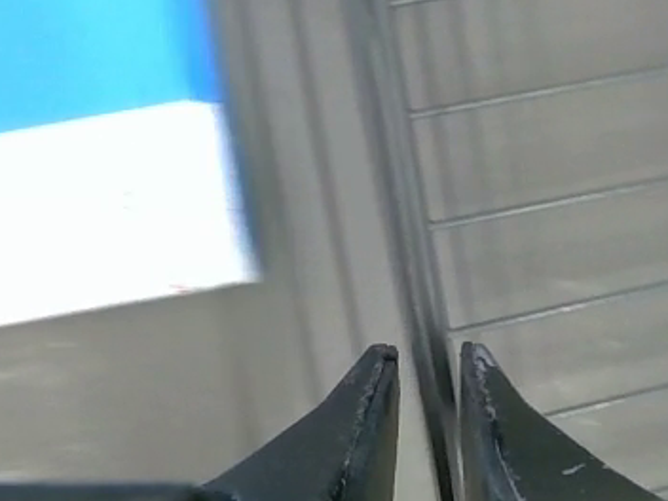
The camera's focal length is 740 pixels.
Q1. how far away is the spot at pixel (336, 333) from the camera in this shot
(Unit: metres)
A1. 0.22 m

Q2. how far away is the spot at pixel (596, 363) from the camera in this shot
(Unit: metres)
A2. 0.23 m

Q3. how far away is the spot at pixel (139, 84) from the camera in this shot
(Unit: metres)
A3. 0.21 m

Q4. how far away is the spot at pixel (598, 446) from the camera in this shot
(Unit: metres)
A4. 0.23 m

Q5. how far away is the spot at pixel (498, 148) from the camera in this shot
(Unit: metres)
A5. 0.22 m

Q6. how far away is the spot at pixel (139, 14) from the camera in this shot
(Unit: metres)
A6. 0.21 m

